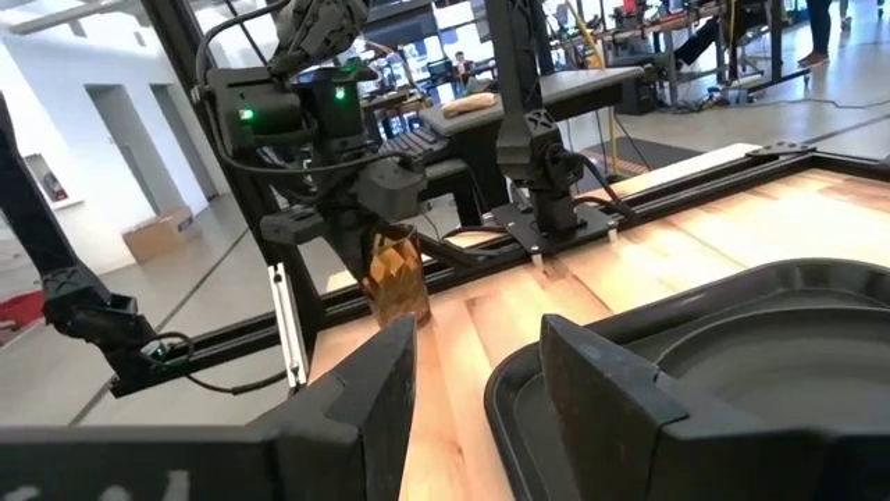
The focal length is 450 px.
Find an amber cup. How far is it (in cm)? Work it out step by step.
Pixel: (394, 276)
Edges: (362, 285), (423, 273)
Span in pixels = √((423 - 362)² + (285 - 273)²) = 62 px
Actual span ≈ 6.9 cm
Distance = focal length × actual span / span in pixels = 450 × 6.9 / 62 = 50.1 cm
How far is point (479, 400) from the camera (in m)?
0.402
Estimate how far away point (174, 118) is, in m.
5.541
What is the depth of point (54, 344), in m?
3.565
